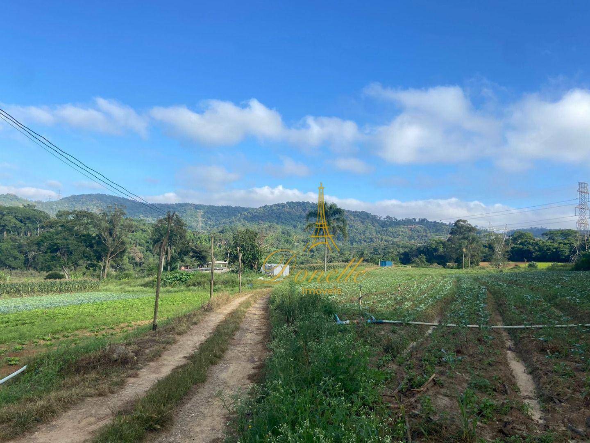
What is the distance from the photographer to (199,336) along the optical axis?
532 inches

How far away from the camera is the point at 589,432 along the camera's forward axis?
5.36 m

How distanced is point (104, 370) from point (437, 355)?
9.91 meters

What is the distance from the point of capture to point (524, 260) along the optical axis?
77438 millimetres

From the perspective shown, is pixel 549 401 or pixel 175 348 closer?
pixel 549 401

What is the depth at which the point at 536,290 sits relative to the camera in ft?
77.0

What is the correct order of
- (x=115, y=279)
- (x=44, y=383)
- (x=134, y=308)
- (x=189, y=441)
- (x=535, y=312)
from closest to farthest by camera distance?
(x=189, y=441)
(x=44, y=383)
(x=535, y=312)
(x=134, y=308)
(x=115, y=279)

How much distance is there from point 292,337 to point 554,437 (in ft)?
22.8

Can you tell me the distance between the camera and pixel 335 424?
4516mm

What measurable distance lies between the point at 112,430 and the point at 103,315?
16.3 meters

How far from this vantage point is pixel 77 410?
6.75 m

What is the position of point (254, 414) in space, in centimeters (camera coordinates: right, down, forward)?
(-71, 338, 533)

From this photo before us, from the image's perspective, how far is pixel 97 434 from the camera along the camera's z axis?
5762 millimetres

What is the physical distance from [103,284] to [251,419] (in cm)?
4521

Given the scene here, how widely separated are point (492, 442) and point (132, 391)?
26.2ft

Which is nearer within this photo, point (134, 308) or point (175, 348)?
point (175, 348)

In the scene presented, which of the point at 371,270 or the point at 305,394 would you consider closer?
the point at 305,394

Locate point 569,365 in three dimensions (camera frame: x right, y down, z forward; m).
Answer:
(7.59, 3.98, 8.41)

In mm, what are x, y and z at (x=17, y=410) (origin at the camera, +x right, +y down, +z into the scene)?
(-5645, 3837, 6180)

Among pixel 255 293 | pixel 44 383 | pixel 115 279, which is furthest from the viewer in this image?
pixel 115 279

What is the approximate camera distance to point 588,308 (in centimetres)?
1477

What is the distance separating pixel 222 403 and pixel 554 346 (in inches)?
409

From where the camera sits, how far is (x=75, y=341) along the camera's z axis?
41.4 ft
